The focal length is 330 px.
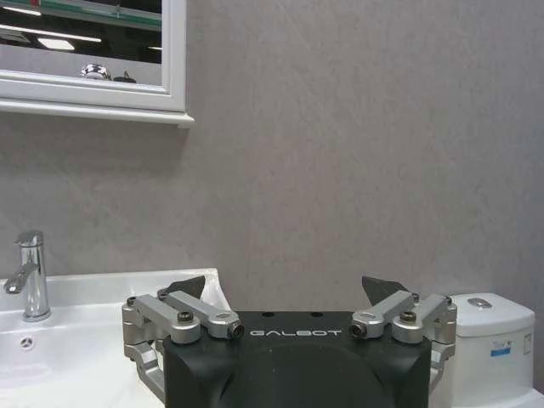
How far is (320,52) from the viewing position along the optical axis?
90.9cm

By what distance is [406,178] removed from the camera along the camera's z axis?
3.442 ft

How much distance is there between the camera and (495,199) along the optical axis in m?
1.168

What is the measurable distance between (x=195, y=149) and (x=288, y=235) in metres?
0.353

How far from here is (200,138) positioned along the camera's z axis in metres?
0.847

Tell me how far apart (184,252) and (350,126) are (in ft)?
1.936

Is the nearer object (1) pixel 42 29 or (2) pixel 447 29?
(1) pixel 42 29

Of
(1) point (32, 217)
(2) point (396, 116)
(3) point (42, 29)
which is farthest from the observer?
(2) point (396, 116)

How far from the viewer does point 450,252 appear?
1.143 m

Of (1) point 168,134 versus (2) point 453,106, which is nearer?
(1) point 168,134

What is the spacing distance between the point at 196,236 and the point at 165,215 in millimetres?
99

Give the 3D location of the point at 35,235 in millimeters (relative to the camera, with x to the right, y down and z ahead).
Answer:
(-483, 61, 686)

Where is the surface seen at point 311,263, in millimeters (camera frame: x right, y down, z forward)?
(133, 171, 991)

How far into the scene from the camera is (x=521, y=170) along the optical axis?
3.881ft

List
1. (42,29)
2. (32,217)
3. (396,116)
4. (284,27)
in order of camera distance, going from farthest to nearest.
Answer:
1. (396,116)
2. (284,27)
3. (32,217)
4. (42,29)

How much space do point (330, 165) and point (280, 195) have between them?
17.5 centimetres

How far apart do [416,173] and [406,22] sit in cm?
45.4

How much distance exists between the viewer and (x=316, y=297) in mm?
1013

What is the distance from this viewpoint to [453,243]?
114.1 centimetres

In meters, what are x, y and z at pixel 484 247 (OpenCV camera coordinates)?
(0.787, 0.149, 1.186)

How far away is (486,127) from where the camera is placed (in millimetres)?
1112

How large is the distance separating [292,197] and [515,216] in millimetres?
883
